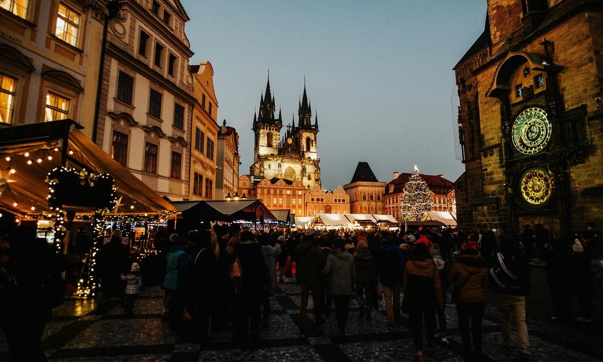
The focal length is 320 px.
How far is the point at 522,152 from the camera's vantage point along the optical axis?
17266mm

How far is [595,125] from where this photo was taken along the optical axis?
551 inches

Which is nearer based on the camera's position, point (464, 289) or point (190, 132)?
point (464, 289)

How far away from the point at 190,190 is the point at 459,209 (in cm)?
2158

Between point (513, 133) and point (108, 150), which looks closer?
point (108, 150)

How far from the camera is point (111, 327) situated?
627 cm

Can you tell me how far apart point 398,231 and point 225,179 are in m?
19.3

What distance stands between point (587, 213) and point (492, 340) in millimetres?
12505

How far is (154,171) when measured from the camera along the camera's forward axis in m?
17.8

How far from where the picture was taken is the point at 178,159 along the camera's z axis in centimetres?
1983

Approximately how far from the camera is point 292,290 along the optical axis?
420 inches

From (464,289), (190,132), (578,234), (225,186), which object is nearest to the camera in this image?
(464,289)

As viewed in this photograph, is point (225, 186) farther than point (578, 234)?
Yes

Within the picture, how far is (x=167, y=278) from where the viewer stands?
6125 mm

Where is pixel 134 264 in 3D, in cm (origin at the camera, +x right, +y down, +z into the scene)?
(-384, 191, 743)

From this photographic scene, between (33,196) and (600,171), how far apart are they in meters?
21.6

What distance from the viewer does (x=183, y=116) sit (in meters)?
20.4

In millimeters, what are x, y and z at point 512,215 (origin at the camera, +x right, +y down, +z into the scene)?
(11450, 1897, 17578)

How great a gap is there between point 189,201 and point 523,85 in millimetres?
18499

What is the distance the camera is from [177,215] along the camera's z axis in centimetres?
1192

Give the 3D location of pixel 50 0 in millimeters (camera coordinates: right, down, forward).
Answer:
(-9810, -7041, 12648)

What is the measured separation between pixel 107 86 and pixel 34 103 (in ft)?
12.1

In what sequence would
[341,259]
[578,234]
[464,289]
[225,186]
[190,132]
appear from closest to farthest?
[464,289] → [341,259] → [578,234] → [190,132] → [225,186]
